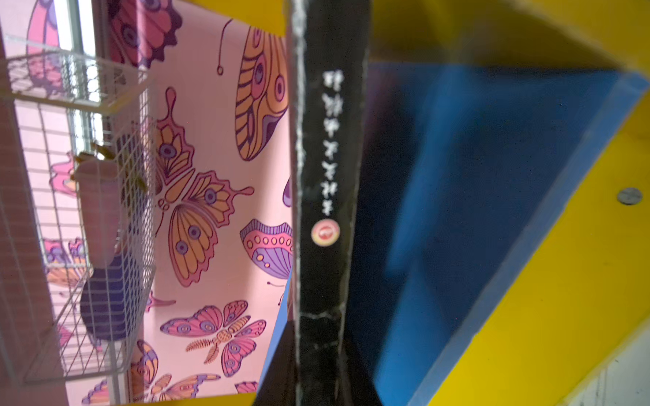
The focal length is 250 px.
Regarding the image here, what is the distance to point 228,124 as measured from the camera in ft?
1.09

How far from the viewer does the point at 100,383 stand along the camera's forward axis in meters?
0.51

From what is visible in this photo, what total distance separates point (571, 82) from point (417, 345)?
10.5cm

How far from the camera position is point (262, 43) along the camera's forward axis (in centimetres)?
29.4

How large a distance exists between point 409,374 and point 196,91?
0.34 m

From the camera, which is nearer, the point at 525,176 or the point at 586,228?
the point at 525,176

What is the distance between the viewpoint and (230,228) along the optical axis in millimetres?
412

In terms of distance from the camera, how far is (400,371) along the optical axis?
0.12 m

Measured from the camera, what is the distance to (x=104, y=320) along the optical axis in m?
0.23

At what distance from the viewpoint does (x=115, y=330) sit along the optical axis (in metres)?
0.24

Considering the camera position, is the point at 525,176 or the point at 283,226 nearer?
the point at 525,176

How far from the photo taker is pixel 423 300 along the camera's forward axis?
0.11 metres

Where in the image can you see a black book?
(328, 169)

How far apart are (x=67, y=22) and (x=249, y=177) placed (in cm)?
24.1

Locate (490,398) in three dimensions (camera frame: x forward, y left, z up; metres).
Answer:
(0.210, -0.133, -0.147)

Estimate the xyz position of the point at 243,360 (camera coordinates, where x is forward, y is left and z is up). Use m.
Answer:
(0.595, 0.195, -0.350)

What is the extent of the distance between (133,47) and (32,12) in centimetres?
8.9

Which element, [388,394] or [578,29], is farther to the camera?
[388,394]
